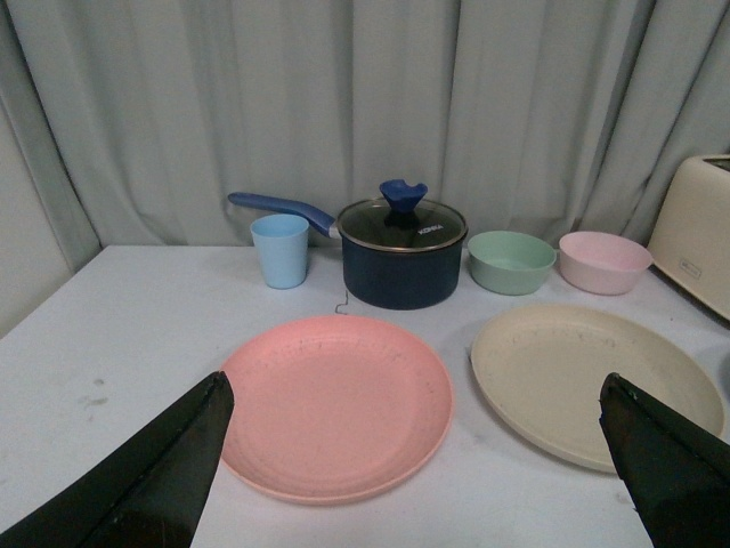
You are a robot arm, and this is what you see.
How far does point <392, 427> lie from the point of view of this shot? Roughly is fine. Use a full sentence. The estimated depth of point <392, 427> from the camera is 0.41 m.
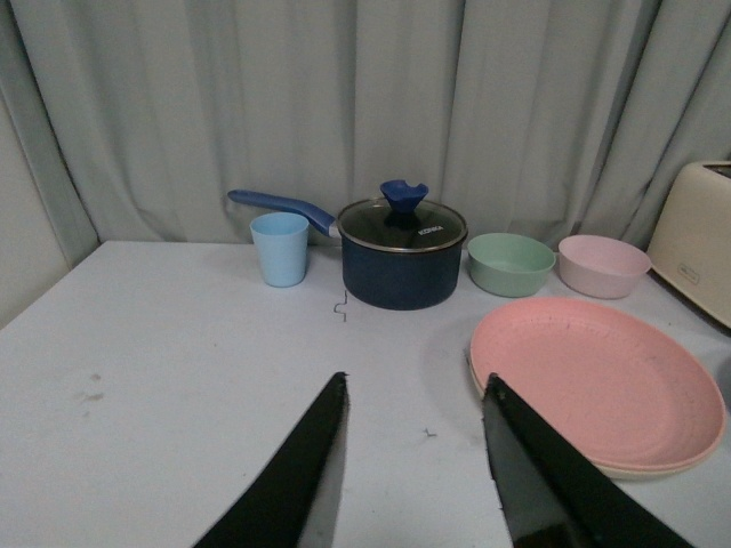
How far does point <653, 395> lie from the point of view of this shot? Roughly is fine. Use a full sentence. The estimated depth of point <653, 395> from the camera is 0.45 m.
